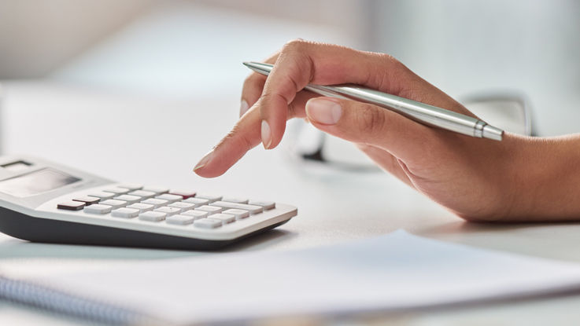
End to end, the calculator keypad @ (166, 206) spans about 0.107 m.
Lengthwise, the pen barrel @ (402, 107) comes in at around 0.135 m.
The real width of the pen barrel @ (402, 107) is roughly 0.007 m.
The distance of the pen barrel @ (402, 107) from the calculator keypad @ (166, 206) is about 0.129 m.
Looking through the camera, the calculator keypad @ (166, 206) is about 0.485 m away.
